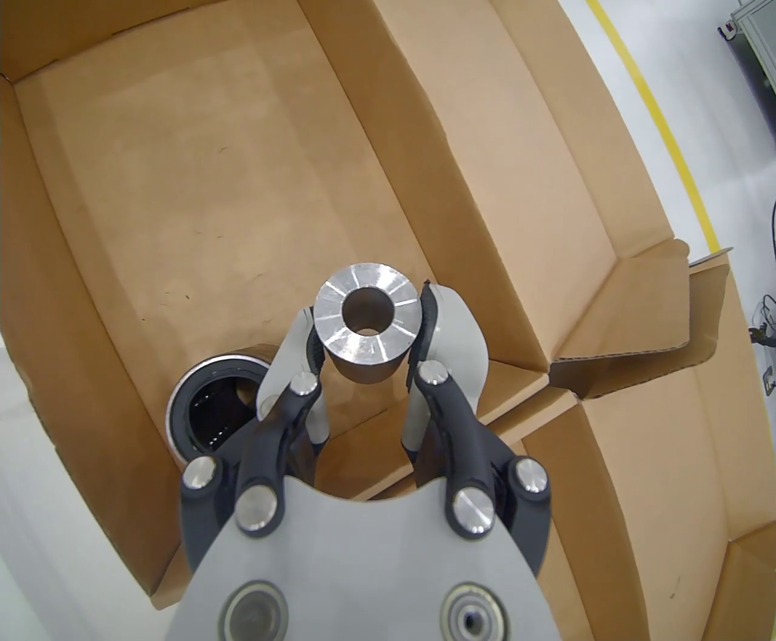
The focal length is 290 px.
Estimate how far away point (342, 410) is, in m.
0.19
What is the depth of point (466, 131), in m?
0.15
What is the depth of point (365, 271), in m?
0.11
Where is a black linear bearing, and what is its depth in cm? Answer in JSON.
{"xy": [213, 405], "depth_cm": 12.2}
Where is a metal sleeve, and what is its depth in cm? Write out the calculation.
Pixel: (364, 360)
Opposite edges: (325, 347), (417, 291)
Apparent span = sqrt((417 - 325)^2 + (347 - 291)^2) = 108 px
Physical span: about 4.0 cm
Depth = focal length * physical span / apparent span = 290 * 4.0 / 108 = 10.7 cm
